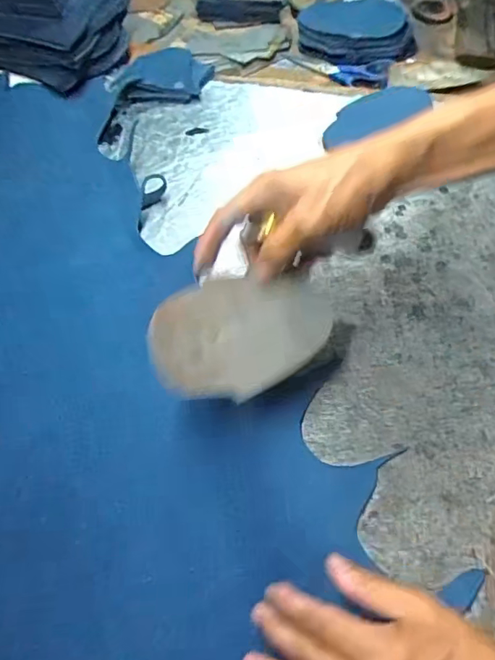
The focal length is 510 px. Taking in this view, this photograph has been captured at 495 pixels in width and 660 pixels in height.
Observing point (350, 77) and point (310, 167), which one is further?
point (350, 77)

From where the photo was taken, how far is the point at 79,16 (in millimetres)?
648

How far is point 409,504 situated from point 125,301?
1.062ft

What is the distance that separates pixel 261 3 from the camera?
0.75 m

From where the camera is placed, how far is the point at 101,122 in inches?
25.69

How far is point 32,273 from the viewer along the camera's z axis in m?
0.54

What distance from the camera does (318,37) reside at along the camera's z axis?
0.69m

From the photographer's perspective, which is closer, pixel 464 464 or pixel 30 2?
pixel 464 464

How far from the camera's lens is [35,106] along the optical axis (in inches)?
25.80

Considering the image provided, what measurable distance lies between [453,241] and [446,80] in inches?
10.45

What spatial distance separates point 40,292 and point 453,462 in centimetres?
41.8

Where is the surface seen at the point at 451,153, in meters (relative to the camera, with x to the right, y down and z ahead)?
(0.135, -0.117, 0.341)

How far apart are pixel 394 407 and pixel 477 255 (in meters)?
0.18

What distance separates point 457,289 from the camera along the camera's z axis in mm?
477

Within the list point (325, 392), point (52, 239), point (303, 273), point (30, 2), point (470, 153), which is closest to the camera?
point (470, 153)

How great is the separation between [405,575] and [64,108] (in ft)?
2.12

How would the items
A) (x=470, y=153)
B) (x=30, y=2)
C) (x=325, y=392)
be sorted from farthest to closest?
(x=30, y=2)
(x=325, y=392)
(x=470, y=153)

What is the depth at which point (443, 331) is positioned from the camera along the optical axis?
45.7 centimetres

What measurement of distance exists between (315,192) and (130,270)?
0.25 m

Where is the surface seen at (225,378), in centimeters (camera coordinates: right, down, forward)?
(-1.6, 3.6, 38.3)

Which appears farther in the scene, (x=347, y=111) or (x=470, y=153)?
(x=347, y=111)

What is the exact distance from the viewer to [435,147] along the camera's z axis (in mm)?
337

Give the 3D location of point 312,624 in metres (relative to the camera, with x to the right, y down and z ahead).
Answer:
(0.039, 0.176, 0.306)
